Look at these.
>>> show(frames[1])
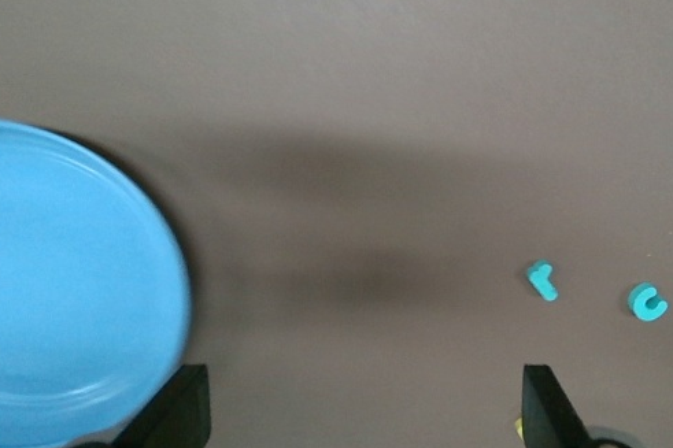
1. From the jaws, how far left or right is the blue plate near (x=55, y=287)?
left 19.9 cm
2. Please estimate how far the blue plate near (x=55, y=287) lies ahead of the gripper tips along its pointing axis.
15.4 cm
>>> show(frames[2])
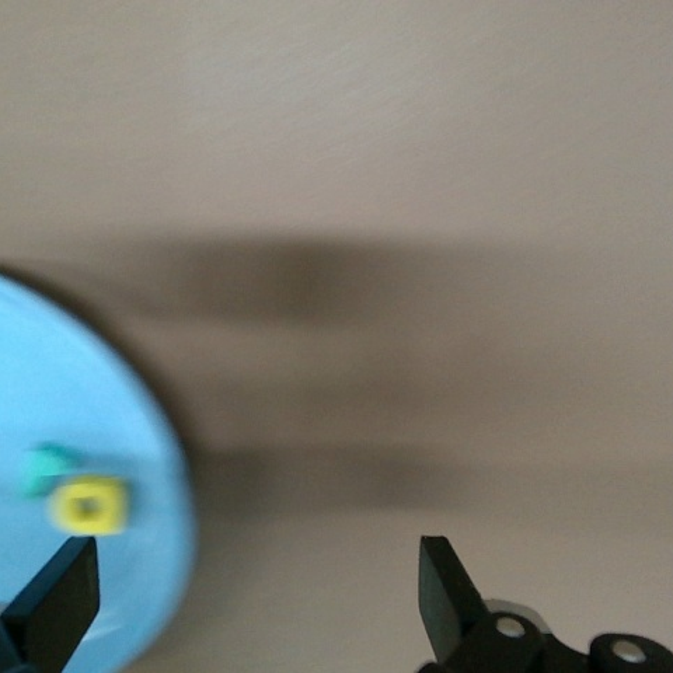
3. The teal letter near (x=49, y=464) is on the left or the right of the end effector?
left
